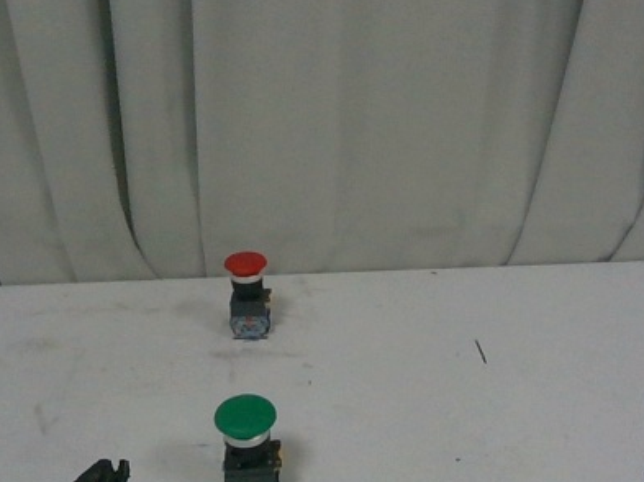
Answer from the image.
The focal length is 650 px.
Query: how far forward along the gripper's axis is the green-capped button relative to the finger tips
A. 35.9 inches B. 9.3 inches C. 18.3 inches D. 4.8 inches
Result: B. 9.3 inches
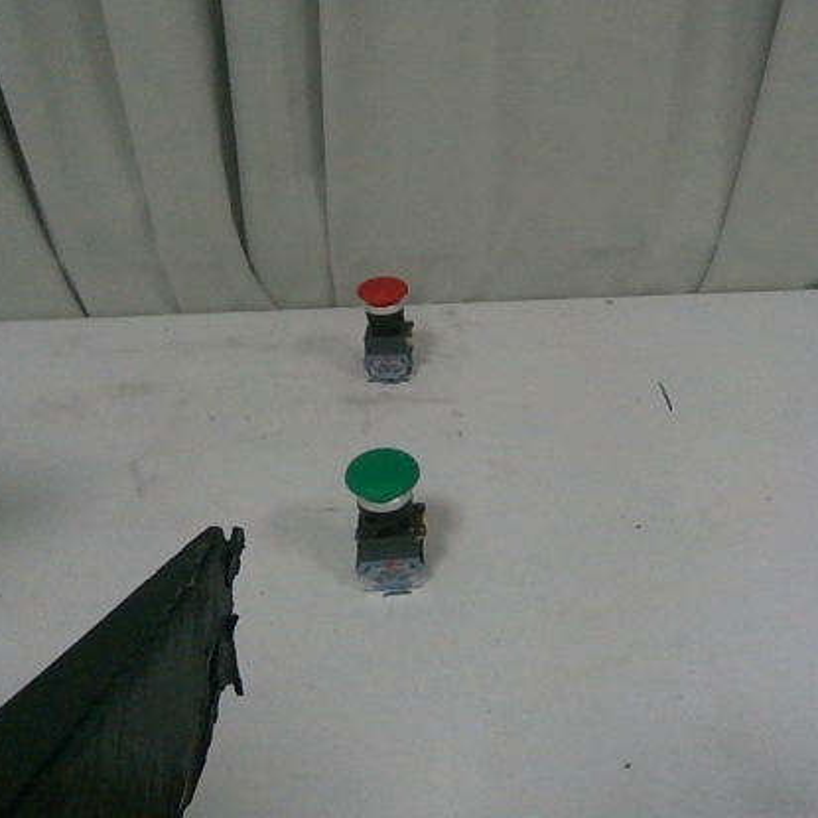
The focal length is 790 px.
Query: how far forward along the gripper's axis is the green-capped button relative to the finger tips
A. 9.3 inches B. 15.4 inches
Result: A. 9.3 inches
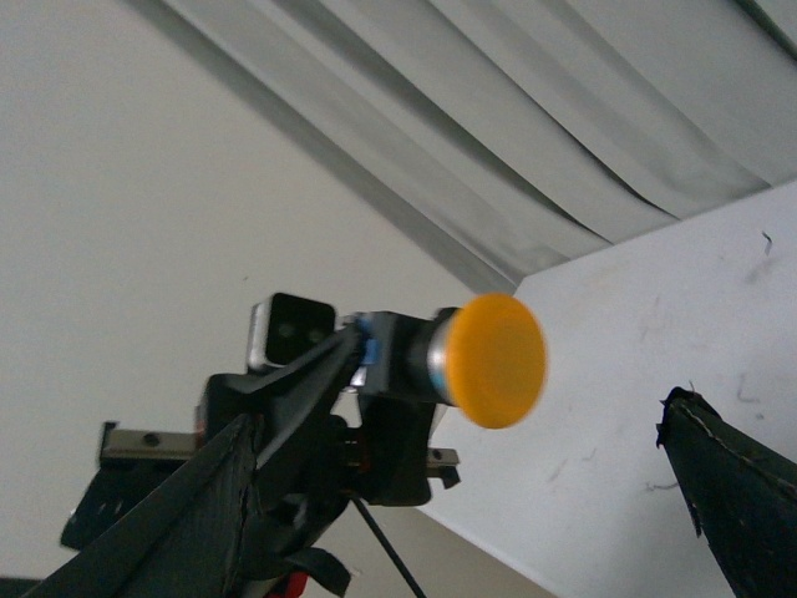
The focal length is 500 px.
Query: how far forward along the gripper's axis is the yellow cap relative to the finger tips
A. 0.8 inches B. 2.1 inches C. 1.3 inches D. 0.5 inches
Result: C. 1.3 inches
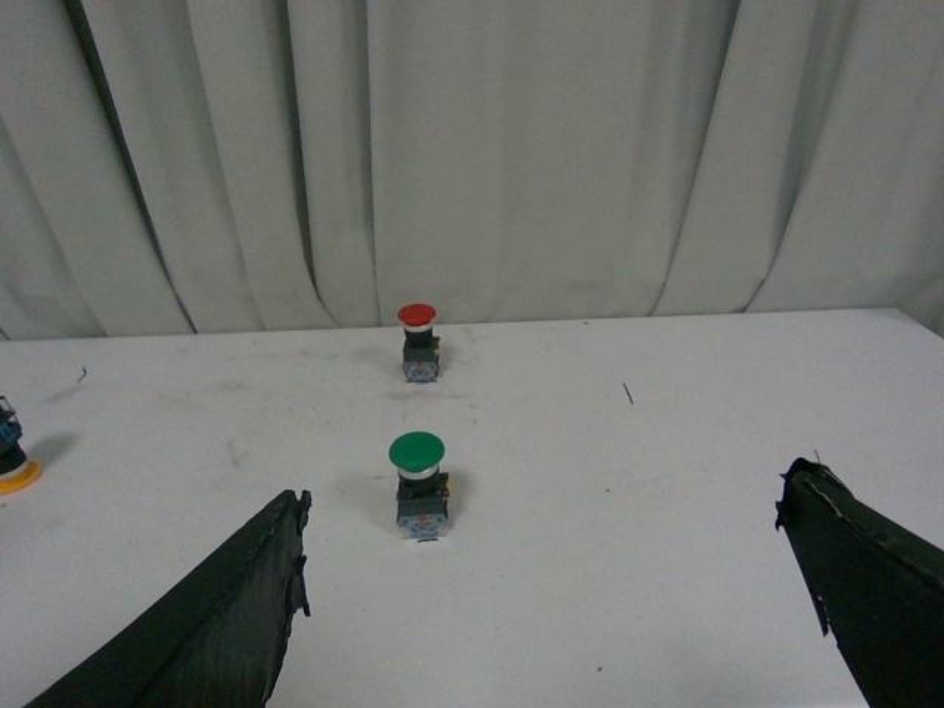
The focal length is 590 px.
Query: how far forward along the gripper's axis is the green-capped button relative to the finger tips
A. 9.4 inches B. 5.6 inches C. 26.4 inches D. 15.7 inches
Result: A. 9.4 inches
